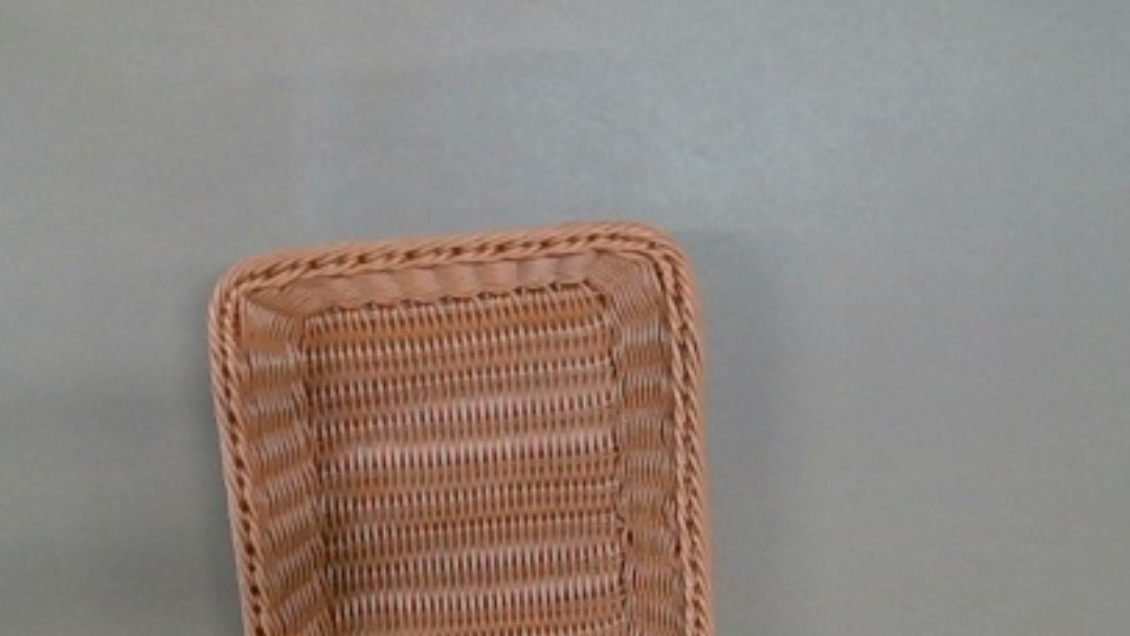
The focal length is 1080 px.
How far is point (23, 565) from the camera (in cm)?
60.7
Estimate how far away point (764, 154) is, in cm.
58.1
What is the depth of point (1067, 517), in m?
0.62
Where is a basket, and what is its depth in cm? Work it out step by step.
Position in the image: (465, 545)
Endpoints: (240, 570), (705, 535)
Apparent size = sqrt((705 - 240)**2 + (570 - 535)**2) = 466 px
Real size ~ 24.1 cm
Distance = focal length * real size / apparent size = 1080 * 24.1 / 466 = 55.9 cm
